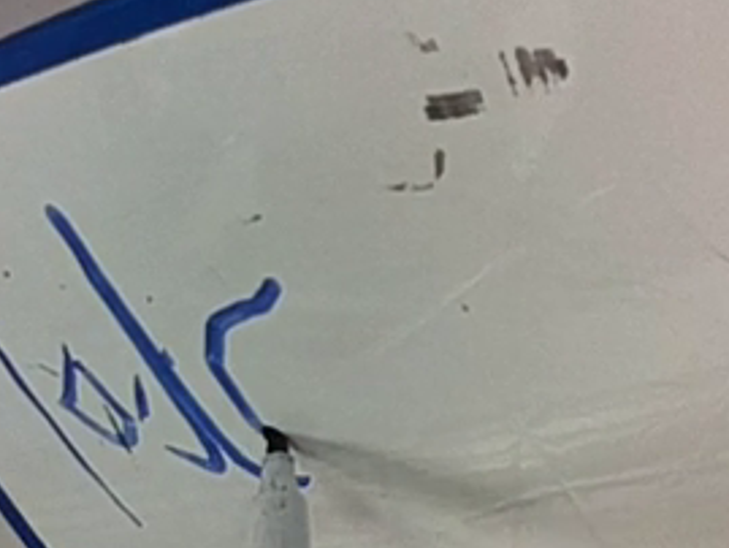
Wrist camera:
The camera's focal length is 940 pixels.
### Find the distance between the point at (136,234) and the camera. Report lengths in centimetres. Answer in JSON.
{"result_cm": 12.5}

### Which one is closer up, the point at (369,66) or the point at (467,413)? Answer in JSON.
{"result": "point at (369,66)"}

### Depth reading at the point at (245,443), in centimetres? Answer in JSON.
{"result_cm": 14.2}

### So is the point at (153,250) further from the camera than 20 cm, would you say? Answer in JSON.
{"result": false}

